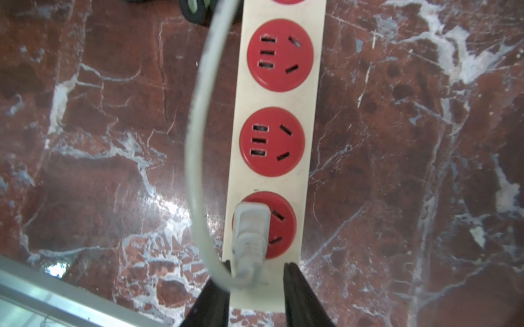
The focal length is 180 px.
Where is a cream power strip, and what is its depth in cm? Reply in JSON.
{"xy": [282, 25], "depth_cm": 10.1}
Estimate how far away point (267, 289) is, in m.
0.107
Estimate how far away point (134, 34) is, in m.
0.130
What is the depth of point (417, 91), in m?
0.132
